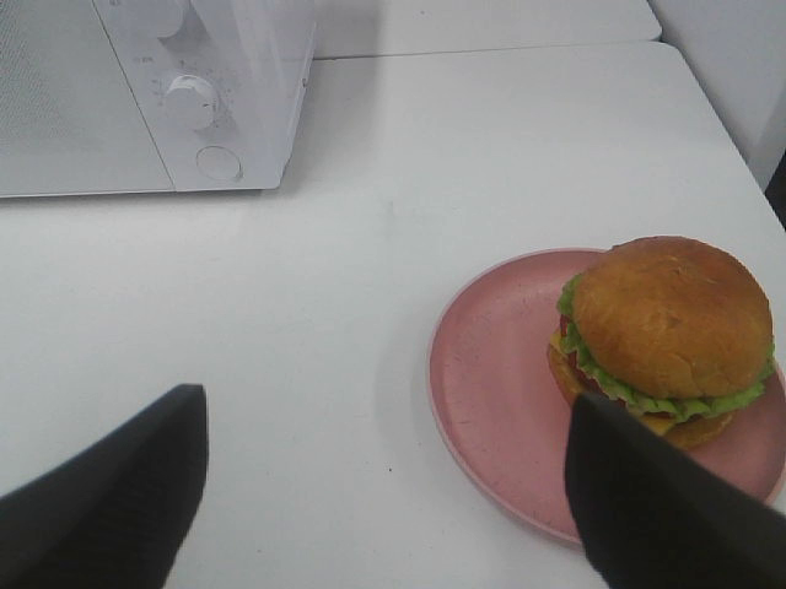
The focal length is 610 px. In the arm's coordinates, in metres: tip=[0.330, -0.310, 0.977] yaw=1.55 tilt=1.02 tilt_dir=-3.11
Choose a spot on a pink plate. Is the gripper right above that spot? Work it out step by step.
Pink plate: at (484, 394)
Going straight down, the gripper lands: below the image
Offset right in the image ≈ 0.046 m
Offset up in the image ≈ 0.129 m
Image right, in the arm's axes = (cos(yaw), sin(yaw)) = (cos(1.55), sin(1.55)) = (0.021, 1.000)
Image up, in the arm's axes = (-sin(yaw), cos(yaw)) = (-1.000, 0.021)
Move = offset right × image right + offset up × image up = 0.046 × (0.021, 1.000) + 0.129 × (-1.000, 0.021) = (-0.128, 0.049) m
Goal = tip + move = (0.330, -0.310) + (-0.128, 0.049) = (0.202, -0.261) m
Distance to move = √((-0.128)² + 0.049²) = 0.137 m
Lined up (within 0.02 m)? 0.137 ≥ 0.02, so no
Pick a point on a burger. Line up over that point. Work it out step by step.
Burger: at (671, 339)
Going straight down, the gripper lands: below the image
Offset right in the image ≈ 0.130 m
Offset up in the image ≈ 0.109 m
Image right, in the arm's axes = (cos(yaw), sin(yaw)) = (cos(1.55), sin(1.55)) = (0.021, 1.000)
Image up, in the arm's axes = (-sin(yaw), cos(yaw)) = (-1.000, 0.021)
Move = offset right × image right + offset up × image up = 0.130 × (0.021, 1.000) + 0.109 × (-1.000, 0.021) = (-0.106, 0.132) m
Goal = tip + move = (0.330, -0.310) + (-0.106, 0.132) = (0.224, -0.178) m
Distance to move = √((-0.106)² + 0.132²) = 0.169 m
Lined up to begin with (within 0.02 m)? 0.169 ≥ 0.02, so no
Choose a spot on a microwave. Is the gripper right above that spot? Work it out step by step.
Microwave: at (123, 98)
Going straight down, the gripper lands: below the image
Offset right in the image ≈ -0.211 m
Offset up in the image ≈ 0.344 m
Image right, in the arm's axes = (cos(yaw), sin(yaw)) = (cos(1.55), sin(1.55)) = (0.021, 1.000)
Image up, in the arm's axes = (-sin(yaw), cos(yaw)) = (-1.000, 0.021)
Move = offset right × image right + offset up × image up = -0.211 × (0.021, 1.000) + 0.344 × (-1.000, 0.021) = (-0.348, -0.204) m
Goal = tip + move = (0.330, -0.310) + (-0.348, -0.204) = (-0.018, -0.514) m
Distance to move = √((-0.348)² + (-0.204)²) = 0.403 m
Lined up (within 0.02 m)? 0.403 ≥ 0.02, so no
